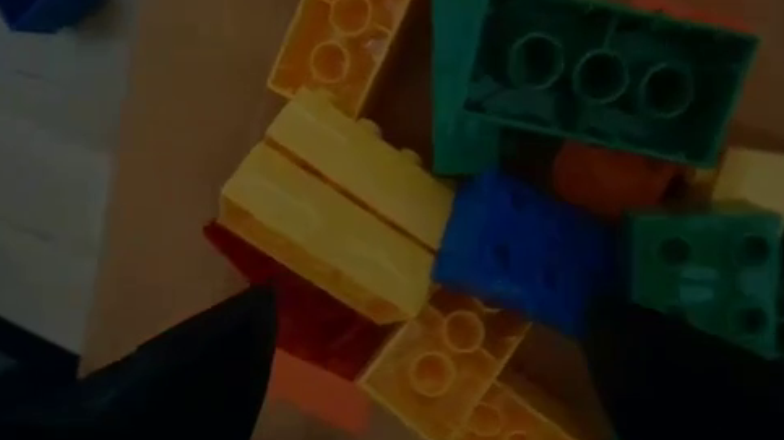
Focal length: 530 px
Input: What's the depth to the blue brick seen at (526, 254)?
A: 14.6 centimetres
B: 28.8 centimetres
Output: A: 14.6 centimetres
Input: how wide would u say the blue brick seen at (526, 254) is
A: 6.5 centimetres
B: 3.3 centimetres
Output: B: 3.3 centimetres
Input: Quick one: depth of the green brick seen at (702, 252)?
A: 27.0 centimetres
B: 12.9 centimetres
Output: B: 12.9 centimetres
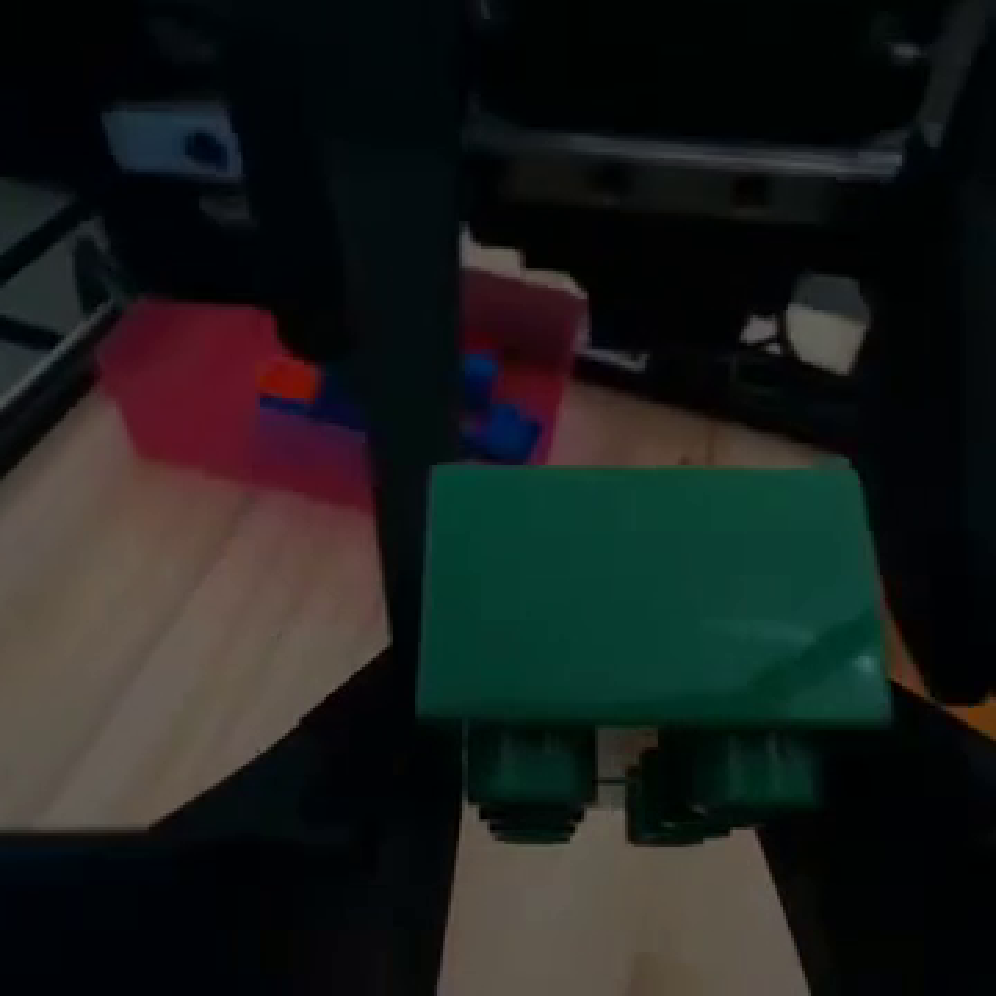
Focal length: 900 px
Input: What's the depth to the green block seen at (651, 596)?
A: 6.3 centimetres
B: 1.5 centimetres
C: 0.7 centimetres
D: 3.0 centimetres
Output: A: 6.3 centimetres
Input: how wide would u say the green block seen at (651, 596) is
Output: 1.9 centimetres
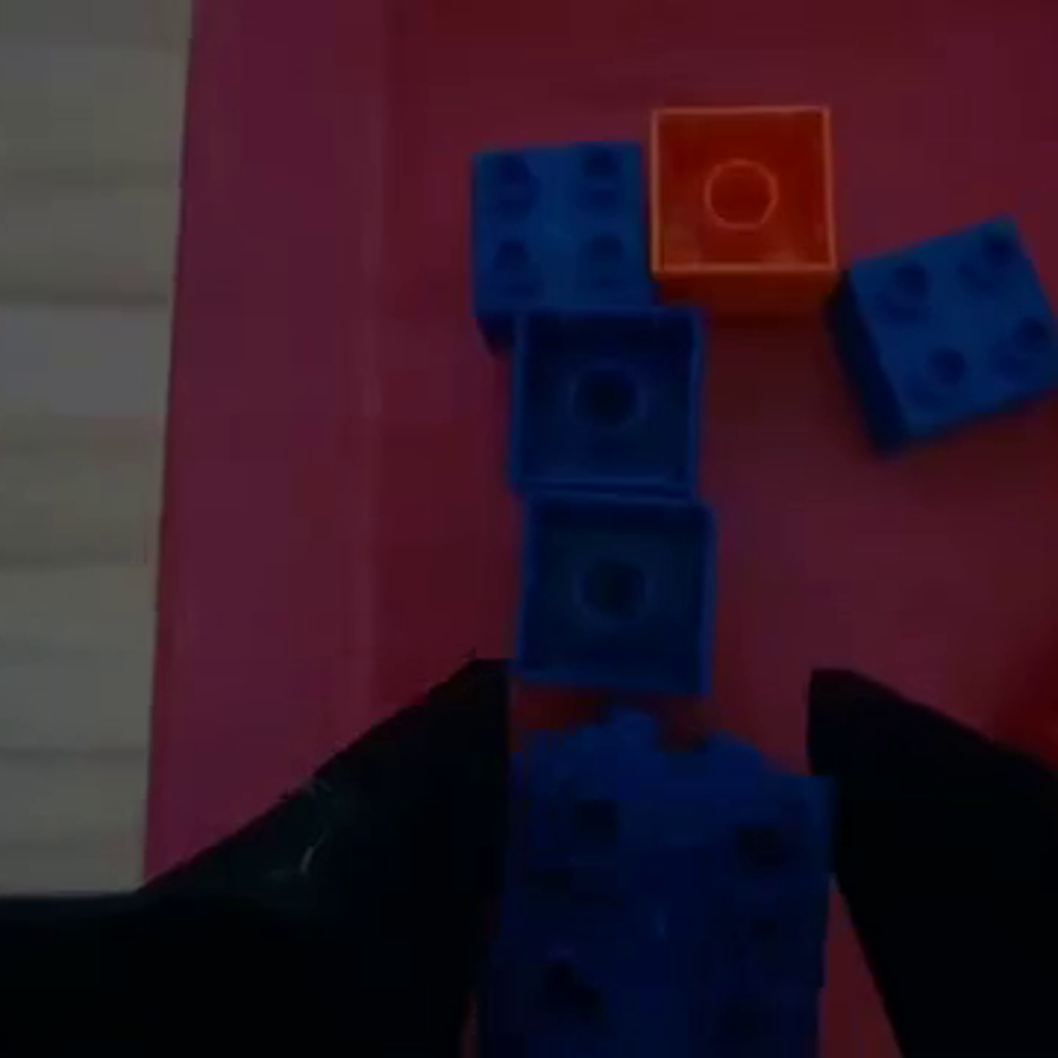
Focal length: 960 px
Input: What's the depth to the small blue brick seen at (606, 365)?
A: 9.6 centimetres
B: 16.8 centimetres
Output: B: 16.8 centimetres
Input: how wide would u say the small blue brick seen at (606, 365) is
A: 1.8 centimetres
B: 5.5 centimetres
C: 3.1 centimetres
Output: C: 3.1 centimetres
